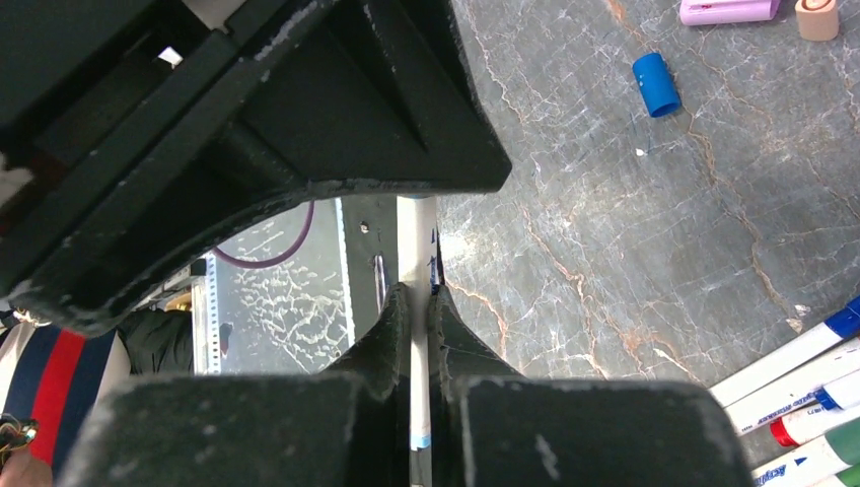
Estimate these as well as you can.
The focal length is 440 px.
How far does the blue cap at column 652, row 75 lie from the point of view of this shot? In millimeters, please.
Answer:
228 millimeters
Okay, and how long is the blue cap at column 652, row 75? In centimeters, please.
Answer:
3.3 centimeters
